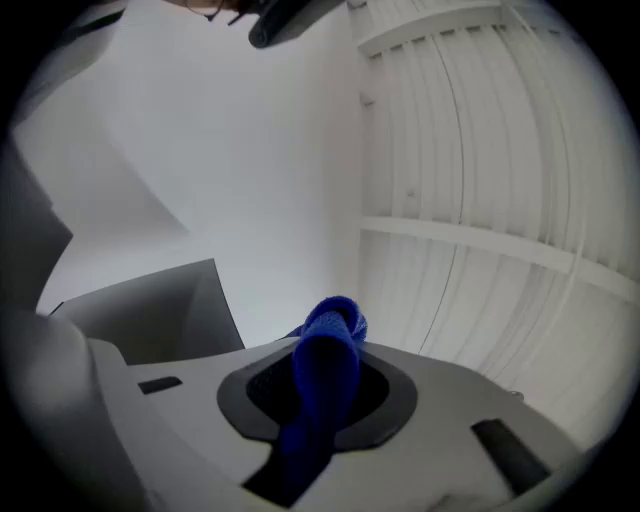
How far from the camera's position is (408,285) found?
47.07 inches

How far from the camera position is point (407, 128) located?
0.821 m

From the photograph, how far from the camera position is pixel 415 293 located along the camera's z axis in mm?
1155

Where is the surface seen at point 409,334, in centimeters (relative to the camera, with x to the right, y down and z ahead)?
(86.1, 76.1, 126.8)

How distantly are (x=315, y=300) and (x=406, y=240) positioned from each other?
85.8cm

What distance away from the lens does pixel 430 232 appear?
0.928 metres

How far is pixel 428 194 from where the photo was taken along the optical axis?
2.881 feet

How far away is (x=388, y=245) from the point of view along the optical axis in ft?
4.120

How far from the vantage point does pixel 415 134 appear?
79.8 centimetres

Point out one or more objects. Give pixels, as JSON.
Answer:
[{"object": "TV", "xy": [161, 310]}, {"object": "blue cloth", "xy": [323, 384]}]

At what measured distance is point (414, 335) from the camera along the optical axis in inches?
48.34

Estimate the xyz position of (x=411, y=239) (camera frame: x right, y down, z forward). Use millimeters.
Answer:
(706, -137, 1085)

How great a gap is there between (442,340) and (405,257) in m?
0.823
